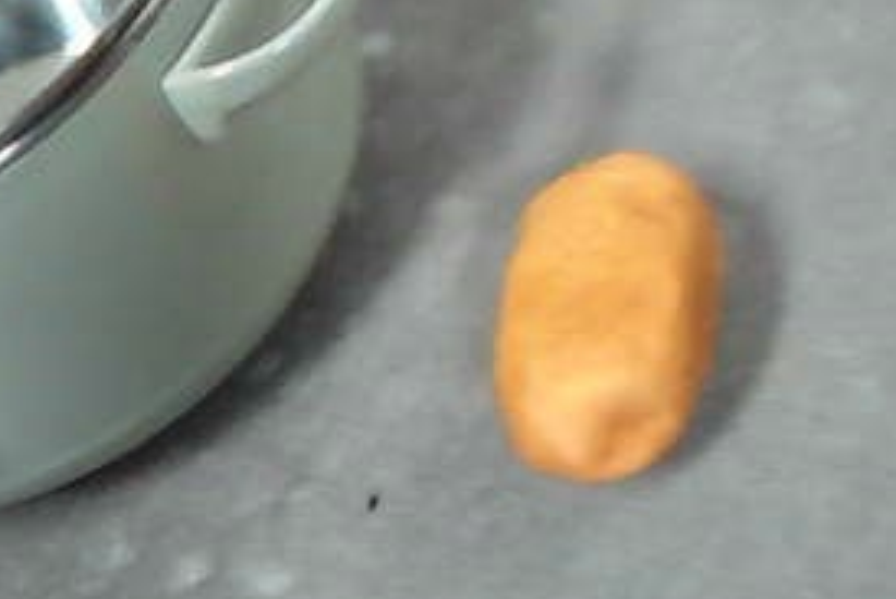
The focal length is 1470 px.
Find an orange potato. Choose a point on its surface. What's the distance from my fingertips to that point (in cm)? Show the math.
Where the fingertips would meet: at (466, 482), depth ≈ 13.4 cm
Orange potato: at (606, 335), depth ≈ 36.2 cm
Ahead = object depth - fingertip depth = 36.2 - 13.4 = 22.8 cm
Right of the fingertips ≈ 3.4 cm
Down from the fingertips ≈ 0.8 cm
Distance = √(ahead² + right² + down²) = √(22.8² + 3.4² + 0.8²) = 23.1 cm
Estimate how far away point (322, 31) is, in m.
0.35
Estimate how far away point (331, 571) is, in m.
0.40
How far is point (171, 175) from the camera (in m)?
0.37
